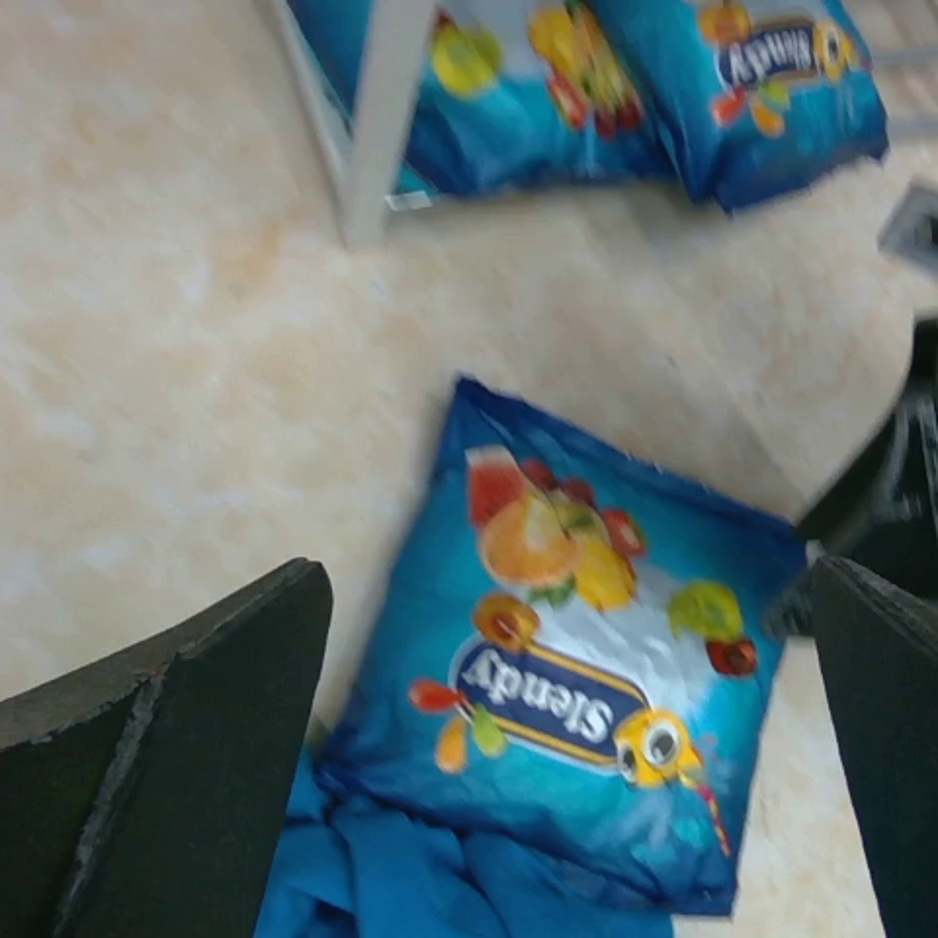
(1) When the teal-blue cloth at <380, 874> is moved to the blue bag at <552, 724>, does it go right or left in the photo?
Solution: right
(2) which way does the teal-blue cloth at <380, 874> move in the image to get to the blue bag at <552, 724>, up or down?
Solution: up
